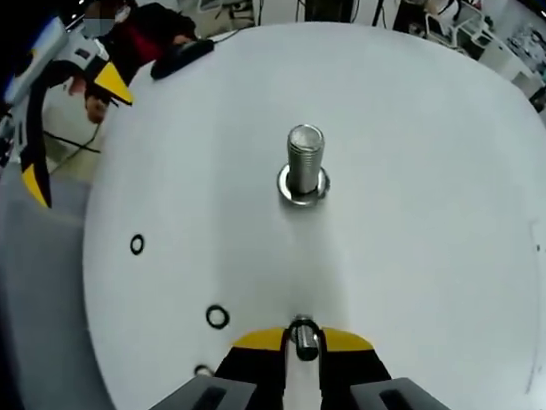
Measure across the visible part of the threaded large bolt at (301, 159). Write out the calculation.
Physical span ≈ 1.8 cm
Opposite edges: (288, 158), (321, 161)
Span in the image = sqrt((321 - 288)^2 + (161 - 158)^2) = 33 px
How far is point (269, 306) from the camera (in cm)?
14.4
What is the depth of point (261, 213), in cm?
15.9
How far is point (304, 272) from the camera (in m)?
0.149
